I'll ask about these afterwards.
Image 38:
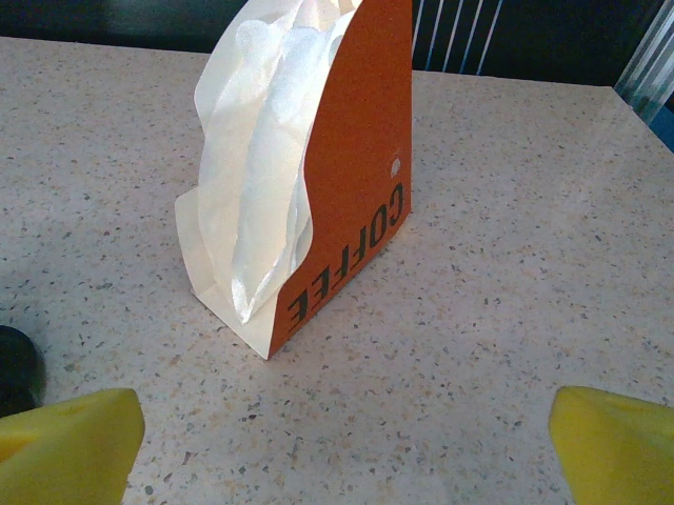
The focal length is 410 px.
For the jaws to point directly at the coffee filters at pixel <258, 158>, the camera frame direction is up.
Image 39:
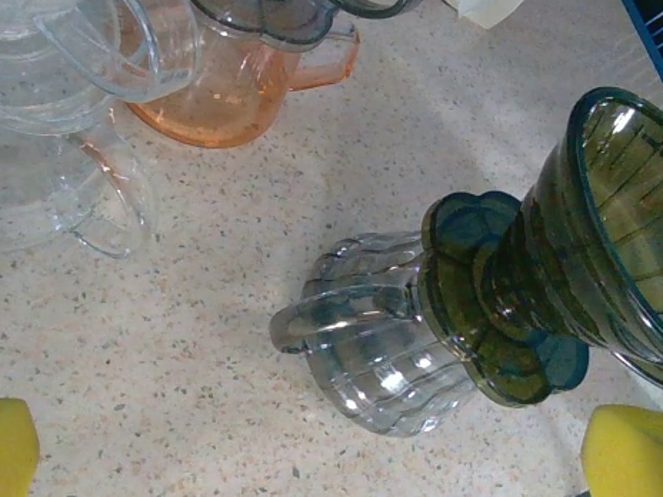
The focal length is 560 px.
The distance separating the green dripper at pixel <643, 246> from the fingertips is 7.7 in.
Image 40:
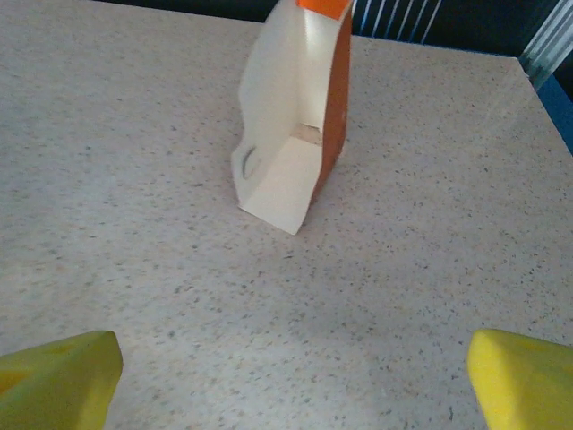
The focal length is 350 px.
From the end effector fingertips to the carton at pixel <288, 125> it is 10.8 in.
